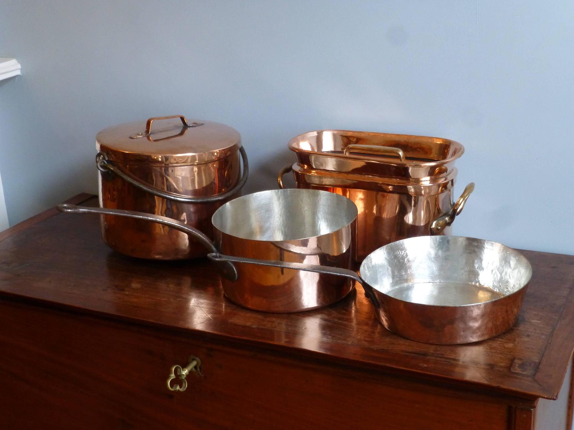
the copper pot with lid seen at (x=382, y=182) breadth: 0.9 feet.
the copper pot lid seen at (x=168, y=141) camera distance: 4.5 feet.
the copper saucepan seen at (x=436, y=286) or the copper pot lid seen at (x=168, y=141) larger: The copper saucepan.
